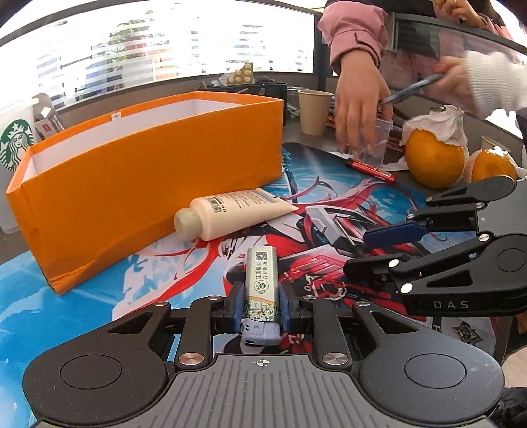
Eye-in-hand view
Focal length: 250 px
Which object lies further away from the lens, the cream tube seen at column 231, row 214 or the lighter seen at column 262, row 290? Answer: cream tube
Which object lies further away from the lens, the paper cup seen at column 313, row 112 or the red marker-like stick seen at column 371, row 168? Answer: paper cup
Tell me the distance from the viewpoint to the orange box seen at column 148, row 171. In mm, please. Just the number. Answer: 179
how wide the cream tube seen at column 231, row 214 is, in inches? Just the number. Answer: 1.4
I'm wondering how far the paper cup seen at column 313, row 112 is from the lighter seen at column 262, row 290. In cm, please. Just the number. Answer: 44.6
